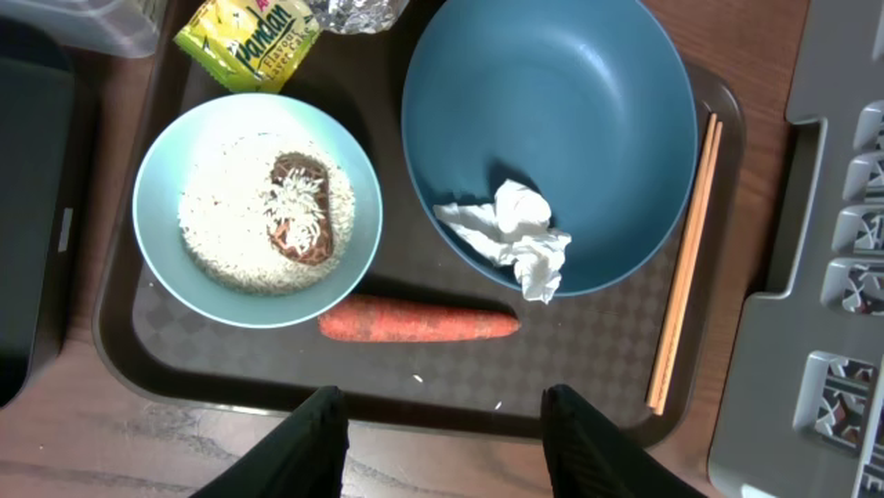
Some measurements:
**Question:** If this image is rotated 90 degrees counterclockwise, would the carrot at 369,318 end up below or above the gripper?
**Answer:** below

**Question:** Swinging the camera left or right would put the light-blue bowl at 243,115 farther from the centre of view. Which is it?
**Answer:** right

